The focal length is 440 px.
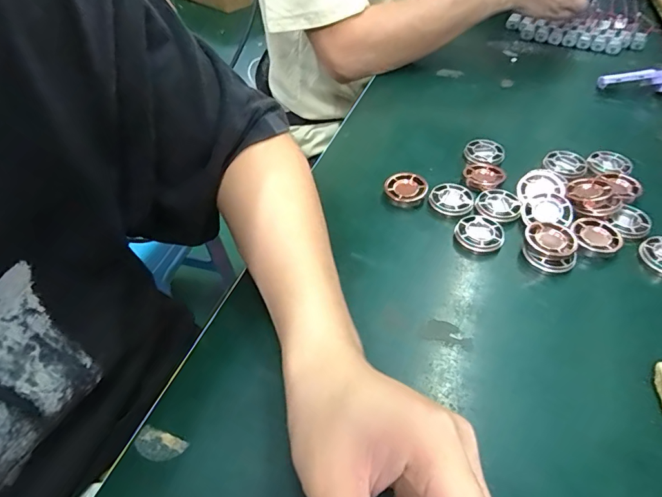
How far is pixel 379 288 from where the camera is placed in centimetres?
33.8

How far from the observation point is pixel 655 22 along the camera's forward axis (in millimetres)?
687

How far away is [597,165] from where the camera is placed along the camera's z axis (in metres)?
0.43

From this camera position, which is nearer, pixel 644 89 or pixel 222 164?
pixel 222 164

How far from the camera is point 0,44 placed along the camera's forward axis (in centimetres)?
19.1

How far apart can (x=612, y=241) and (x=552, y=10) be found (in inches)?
15.71

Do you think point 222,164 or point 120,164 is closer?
point 120,164

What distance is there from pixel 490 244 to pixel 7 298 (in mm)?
344

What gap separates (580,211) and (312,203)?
0.24 metres

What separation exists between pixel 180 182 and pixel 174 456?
0.613ft

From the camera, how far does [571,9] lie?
0.59 metres

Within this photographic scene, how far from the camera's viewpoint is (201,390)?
0.28 metres

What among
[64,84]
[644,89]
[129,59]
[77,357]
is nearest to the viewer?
[64,84]

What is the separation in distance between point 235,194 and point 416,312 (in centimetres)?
16.2

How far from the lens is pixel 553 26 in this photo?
26.37 inches

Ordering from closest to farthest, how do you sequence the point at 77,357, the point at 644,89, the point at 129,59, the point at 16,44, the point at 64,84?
1. the point at 16,44
2. the point at 64,84
3. the point at 129,59
4. the point at 77,357
5. the point at 644,89

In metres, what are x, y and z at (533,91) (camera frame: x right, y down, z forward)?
(0.271, -0.210, 0.581)

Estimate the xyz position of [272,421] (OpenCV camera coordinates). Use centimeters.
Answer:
(-3.5, 10.5, 26.5)

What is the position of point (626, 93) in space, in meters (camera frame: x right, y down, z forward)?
(0.382, -0.199, 0.559)

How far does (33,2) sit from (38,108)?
4.7 centimetres

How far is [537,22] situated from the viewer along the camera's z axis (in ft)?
2.24

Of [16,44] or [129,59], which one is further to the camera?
[129,59]

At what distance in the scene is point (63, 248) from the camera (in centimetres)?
29.6
